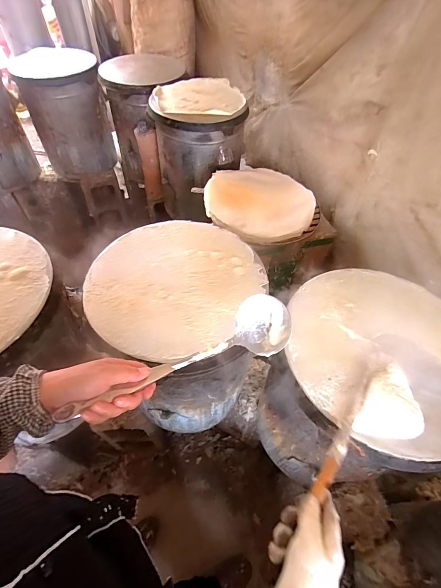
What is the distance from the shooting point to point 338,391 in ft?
1.740

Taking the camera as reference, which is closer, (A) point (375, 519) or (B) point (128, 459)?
(A) point (375, 519)

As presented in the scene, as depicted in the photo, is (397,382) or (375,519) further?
(375,519)

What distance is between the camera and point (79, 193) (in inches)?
76.10

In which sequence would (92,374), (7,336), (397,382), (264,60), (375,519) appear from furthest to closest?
(264,60), (375,519), (7,336), (397,382), (92,374)

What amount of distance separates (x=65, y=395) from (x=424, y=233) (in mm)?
958

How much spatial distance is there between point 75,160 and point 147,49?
763 millimetres

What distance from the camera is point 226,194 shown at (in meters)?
1.088

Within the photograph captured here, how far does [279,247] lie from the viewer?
105.0cm

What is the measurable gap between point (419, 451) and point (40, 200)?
2257 millimetres

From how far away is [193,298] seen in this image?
0.640 metres

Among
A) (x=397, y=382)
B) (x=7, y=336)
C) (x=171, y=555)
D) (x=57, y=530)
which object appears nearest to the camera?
(x=57, y=530)

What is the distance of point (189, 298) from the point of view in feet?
2.099

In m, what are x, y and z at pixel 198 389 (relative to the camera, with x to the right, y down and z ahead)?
(-0.049, 0.212, 0.688)

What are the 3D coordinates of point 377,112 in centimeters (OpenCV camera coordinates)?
(46.3, -53.8, 91.4)

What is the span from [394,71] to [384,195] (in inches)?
12.82

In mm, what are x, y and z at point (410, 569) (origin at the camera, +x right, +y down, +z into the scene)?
(351, 509, 570)

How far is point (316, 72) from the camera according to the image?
1066mm

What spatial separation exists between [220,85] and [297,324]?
1.226 meters

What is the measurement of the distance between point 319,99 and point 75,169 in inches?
54.38

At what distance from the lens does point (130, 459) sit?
4.127ft

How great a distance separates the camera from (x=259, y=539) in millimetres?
1131

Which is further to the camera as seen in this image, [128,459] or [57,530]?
[128,459]
